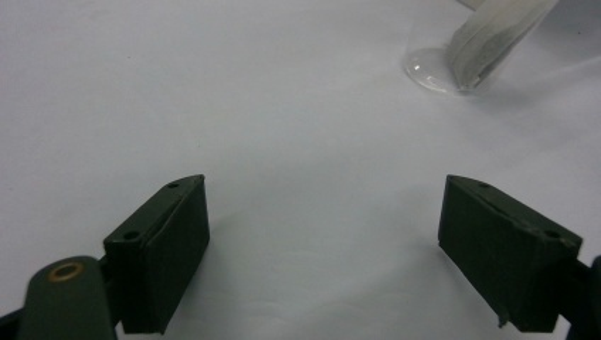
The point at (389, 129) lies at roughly 0.141 m from the camera.
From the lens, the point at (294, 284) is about 0.096 m away.
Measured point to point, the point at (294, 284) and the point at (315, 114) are 0.080 m apart.
